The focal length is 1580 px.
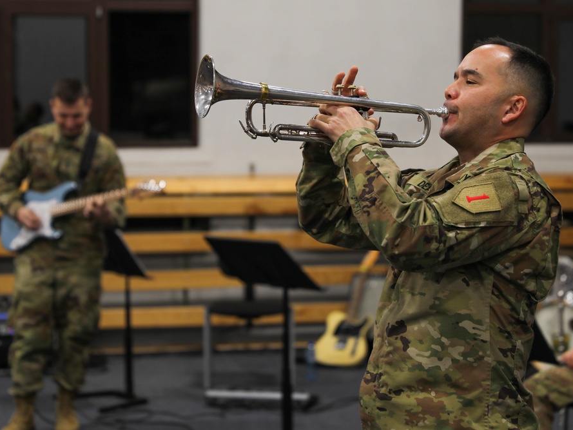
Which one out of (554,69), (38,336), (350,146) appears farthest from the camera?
(554,69)

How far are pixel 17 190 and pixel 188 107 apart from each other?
4.50m

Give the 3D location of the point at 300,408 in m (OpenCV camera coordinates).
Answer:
(0.09, 1.19, 9.77)

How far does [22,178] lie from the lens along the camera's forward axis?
30.2 ft

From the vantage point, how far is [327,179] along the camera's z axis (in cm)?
441

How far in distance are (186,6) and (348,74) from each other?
29.5ft

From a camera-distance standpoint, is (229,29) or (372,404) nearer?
(372,404)

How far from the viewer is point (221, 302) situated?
10940mm

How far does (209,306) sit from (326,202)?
6280 mm

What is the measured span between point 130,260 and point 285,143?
3.75 m

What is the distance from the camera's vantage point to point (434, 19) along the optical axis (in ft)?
43.0

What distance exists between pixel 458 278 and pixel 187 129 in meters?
9.77

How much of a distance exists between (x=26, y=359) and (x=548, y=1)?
22.9 ft

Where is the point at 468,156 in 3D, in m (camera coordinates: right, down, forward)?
(0.48, -0.15, 4.15)

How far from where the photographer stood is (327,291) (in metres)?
12.7

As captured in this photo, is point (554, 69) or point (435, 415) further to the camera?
point (554, 69)

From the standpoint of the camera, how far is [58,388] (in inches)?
348

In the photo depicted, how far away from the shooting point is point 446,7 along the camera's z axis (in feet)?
43.1

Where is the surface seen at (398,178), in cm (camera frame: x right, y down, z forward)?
(26, -8, 365)

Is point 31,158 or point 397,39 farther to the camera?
point 397,39

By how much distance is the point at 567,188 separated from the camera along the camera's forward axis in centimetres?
1274

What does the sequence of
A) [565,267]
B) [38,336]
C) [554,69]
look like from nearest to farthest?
[38,336] < [565,267] < [554,69]

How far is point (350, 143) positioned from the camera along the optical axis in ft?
12.4
